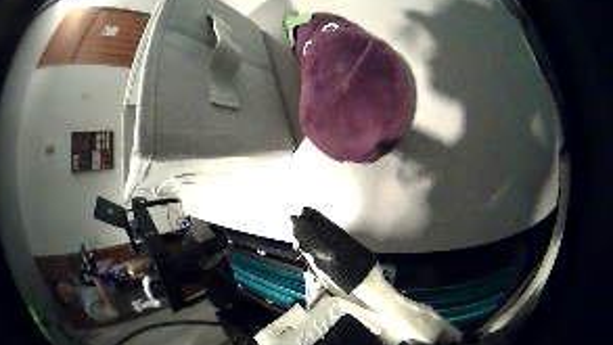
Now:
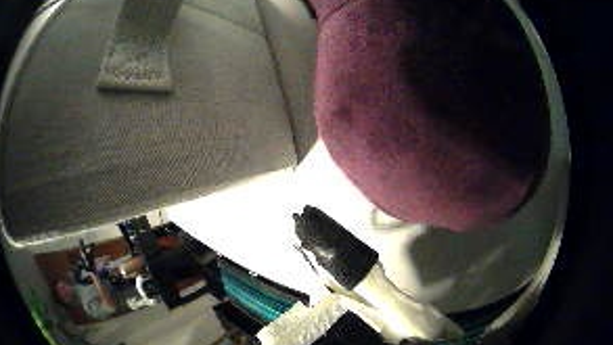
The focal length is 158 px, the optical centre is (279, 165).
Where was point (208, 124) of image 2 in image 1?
[254, 124]
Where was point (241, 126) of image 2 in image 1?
[267, 127]
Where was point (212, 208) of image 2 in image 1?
[233, 193]
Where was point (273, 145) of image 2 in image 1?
[282, 138]
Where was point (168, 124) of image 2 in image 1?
[240, 123]
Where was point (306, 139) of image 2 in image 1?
[299, 133]
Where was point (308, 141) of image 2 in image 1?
[300, 135]
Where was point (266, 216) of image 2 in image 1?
[276, 189]
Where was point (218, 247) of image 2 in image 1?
[236, 226]
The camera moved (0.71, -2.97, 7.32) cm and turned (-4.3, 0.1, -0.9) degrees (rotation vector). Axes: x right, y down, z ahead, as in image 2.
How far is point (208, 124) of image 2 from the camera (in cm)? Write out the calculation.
Same point in image 1: (254, 124)
Lens distortion: small
Without the rotation = (254, 124) rotated by (4.3, -0.1, 0.9) degrees = (254, 111)
Shift in x = 254 - 208 = 46 px
Pixels from centre = 254 - 279 = -25 px
Depth = (focal length * move right - pixels from centre * move ahead) / shift = (158 * 0.71 - (-25) * 7.32) / 46 = (112.18 - (-183)) / 46 = 295.18 / 46 = 6.4 cm
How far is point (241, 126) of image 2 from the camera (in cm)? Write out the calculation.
Same point in image 1: (267, 127)
Lens distortion: small
Without the rotation = (267, 127) rotated by (4.3, -0.1, 0.9) degrees = (267, 114)
Shift in x = 267 - 241 = 26 px
Pixels from centre = 267 - 279 = -12 px
Depth = (focal length * move right - pixels from centre * move ahead) / shift = (158 * 0.71 - (-12) * 7.32) / 26 = (112.18 - (-87.84)) / 26 = 200.02 / 26 = 7.7 cm
